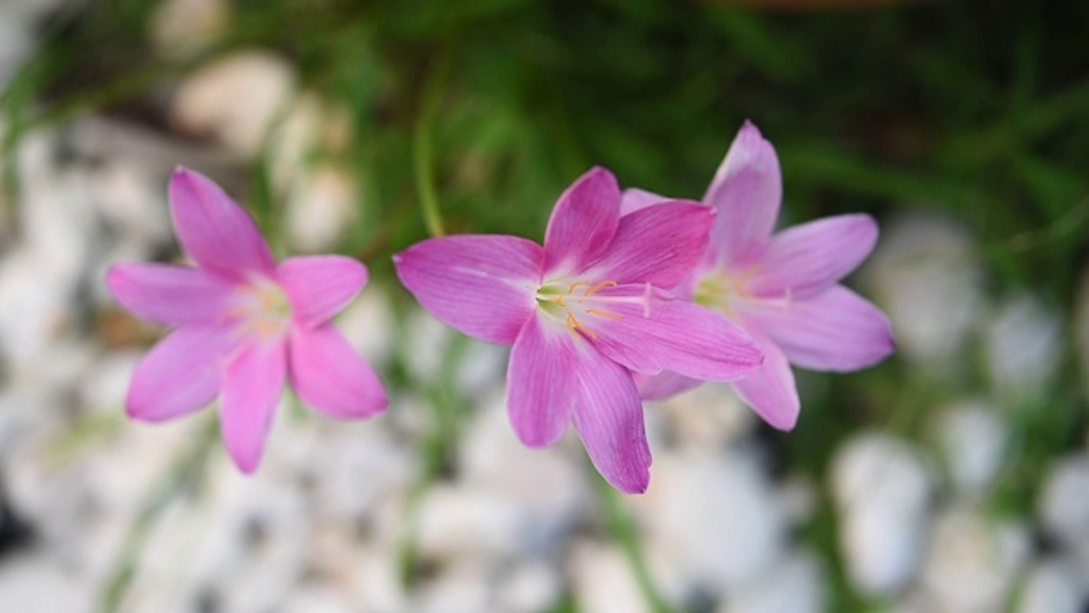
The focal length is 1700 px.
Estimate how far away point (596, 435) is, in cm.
29.5
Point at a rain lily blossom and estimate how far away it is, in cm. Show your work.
Pixel: (584, 315)
Edge pixels: (410, 247), (737, 377)
Span in pixels = √((737 − 410)² + (377 − 247)²) = 352 px
Physical span ≈ 6.2 cm
Depth = focal length × physical span / span in pixels = 1700 × 6.2 / 352 = 29.9 cm
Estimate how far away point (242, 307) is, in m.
0.351
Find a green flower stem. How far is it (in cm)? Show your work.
Pixel: (426, 143)
Edge pixels: (427, 232), (448, 45)
Span in pixels = √((448 − 427)² + (232 − 45)²) = 188 px
Physical span ≈ 4.1 cm
Depth = focal length × physical span / span in pixels = 1700 × 4.1 / 188 = 37.1 cm
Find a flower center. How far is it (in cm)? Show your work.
Pixel: (584, 303)
Edge pixels: (538, 302), (649, 305)
Span in pixels = √((649 − 538)² + (305 − 302)²) = 111 px
Physical span ≈ 2.1 cm
Depth = focal length × physical span / span in pixels = 1700 × 2.1 / 111 = 32.2 cm
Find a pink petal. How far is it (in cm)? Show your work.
Pixel: (672, 338)
Edge pixels: (582, 317), (761, 360)
Span in pixels = √((761 − 582)² + (360 − 317)²) = 184 px
Physical span ≈ 3.3 cm
Depth = focal length × physical span / span in pixels = 1700 × 3.3 / 184 = 30.5 cm
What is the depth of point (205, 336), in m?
0.350
